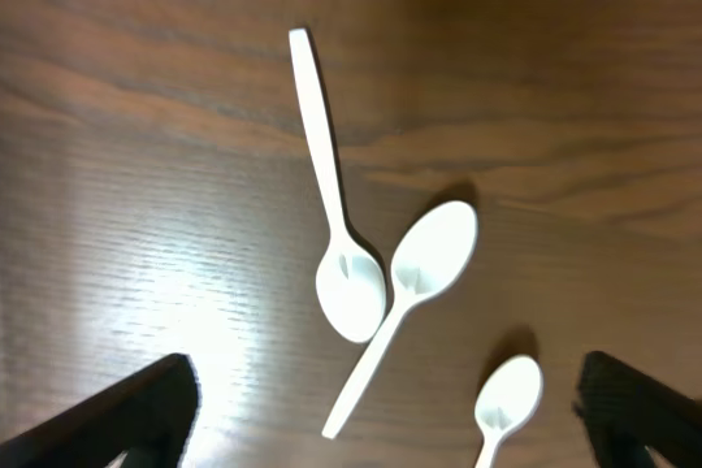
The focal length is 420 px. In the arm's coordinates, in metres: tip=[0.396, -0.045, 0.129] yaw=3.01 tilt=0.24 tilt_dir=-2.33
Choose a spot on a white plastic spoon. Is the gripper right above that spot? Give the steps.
White plastic spoon: at (511, 390)
Going straight down, the gripper lands at: (344, 237)
Error right in the picture ≈ 0.100 m
Error up in the picture ≈ -0.098 m
Picture right, in the arm's axes = (cos(yaw), sin(yaw)) = (cos(3.01), sin(3.01)) = (-0.991, 0.131)
Picture up, in the arm's axes = (-sin(yaw), cos(yaw)) = (-0.131, -0.991)
Move = error right * picture right + error up * picture up = 0.100 * (-0.991, 0.131) + (-0.098) * (-0.131, -0.991) = (-0.086, 0.110) m
New position = tip + move = (0.396, -0.045) + (-0.086, 0.110) = (0.310, 0.065) m
Length of the move = sqrt((-0.086)^2 + 0.110^2) = 0.140 m
Lined up (within 0.02 m)? 0.140 >= 0.02, so no
